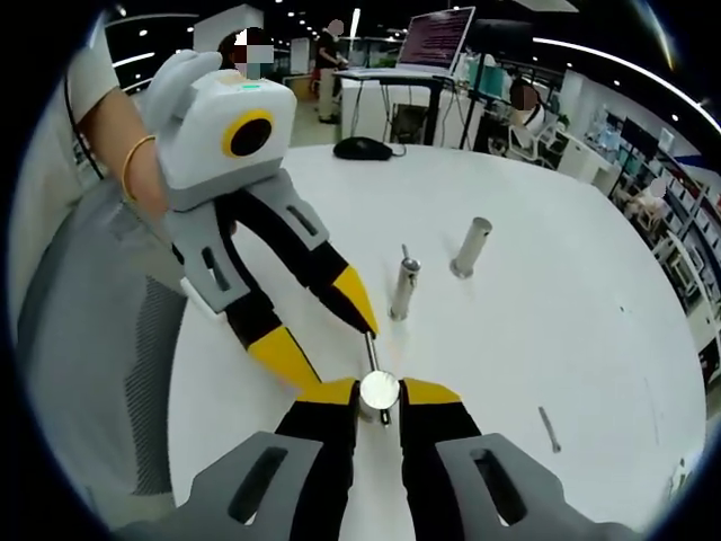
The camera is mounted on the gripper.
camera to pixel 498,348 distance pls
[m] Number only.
0.187

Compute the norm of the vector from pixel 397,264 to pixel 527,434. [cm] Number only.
20.9

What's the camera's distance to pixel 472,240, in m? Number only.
0.207

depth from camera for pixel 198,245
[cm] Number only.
9.7

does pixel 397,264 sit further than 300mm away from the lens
no

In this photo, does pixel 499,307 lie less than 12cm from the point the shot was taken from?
no

